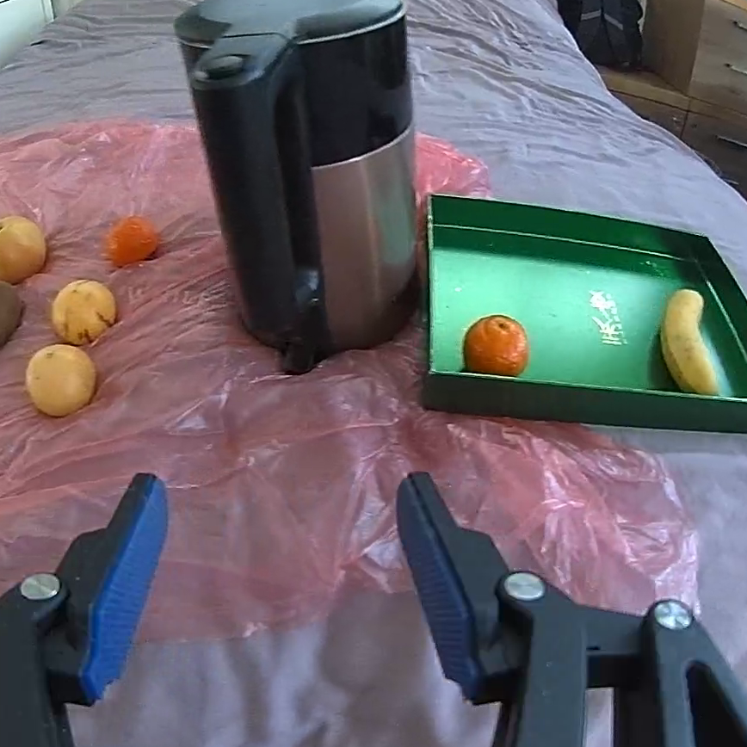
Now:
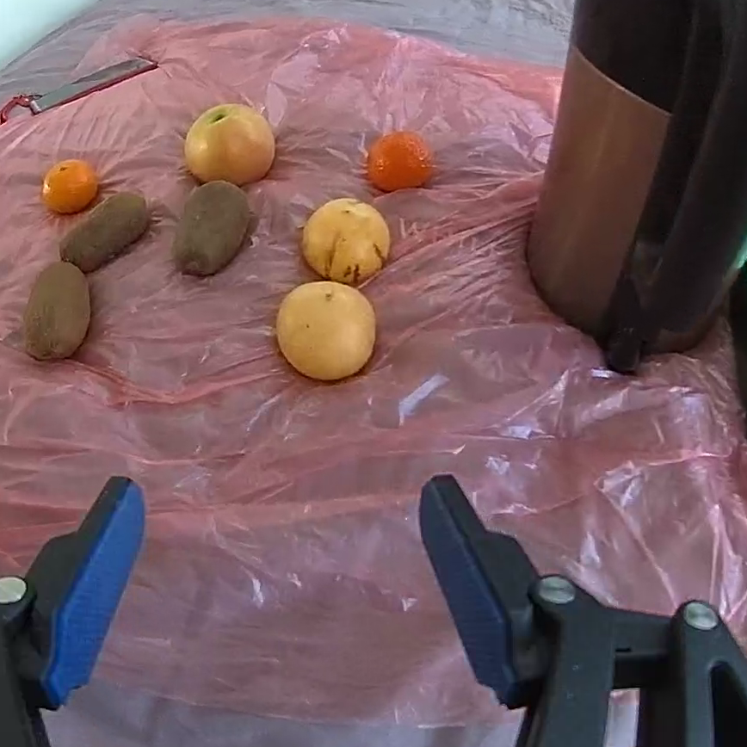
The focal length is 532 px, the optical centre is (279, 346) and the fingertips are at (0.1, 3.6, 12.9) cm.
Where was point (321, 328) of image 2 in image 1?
[46, 378]
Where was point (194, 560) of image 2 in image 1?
out of view
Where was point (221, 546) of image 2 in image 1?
out of view
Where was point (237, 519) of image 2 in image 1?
out of view
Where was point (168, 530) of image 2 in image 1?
out of view
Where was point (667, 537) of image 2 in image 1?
[307, 495]
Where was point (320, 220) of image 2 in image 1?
[58, 300]
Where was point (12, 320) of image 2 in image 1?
out of view
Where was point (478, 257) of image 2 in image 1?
[186, 306]
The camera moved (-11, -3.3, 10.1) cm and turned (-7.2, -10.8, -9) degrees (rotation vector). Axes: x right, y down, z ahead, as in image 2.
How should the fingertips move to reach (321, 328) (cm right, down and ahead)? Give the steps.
Same point in image 1: (46, 378)
Lens distortion: too large to triangulate
Estimated depth ≈ 26.1 cm
Right of the camera = (x − centre x) × depth / focal length = (321 − 279) × 26.1 / 532 = 2.1 cm
Down from the camera = (y − centre y) × depth / focal length = (328 − 346) × 26.1 / 532 = -0.9 cm
From the fingertips = (right, down, depth) − fingertips = (2.1, -0.9, 26.1) − (0.1, 3.6, 12.9) = (2.0, -4.5, 13.2) cm
Between the fingers? no
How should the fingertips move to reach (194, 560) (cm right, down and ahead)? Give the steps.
Same point in image 1: out of view, so can't triangulate
Estimated depth ≈ 19.7 cm
Right of the camera ≈ -3.4 cm
Down from the camera ≈ 8.5 cm
From the fingertips = (right, down, depth) − fingertips = (-3.4, 8.5, 19.7) − (0.1, 3.6, 12.9) = (-3.5, 4.9, 6.8) cm
Between the fingers? no
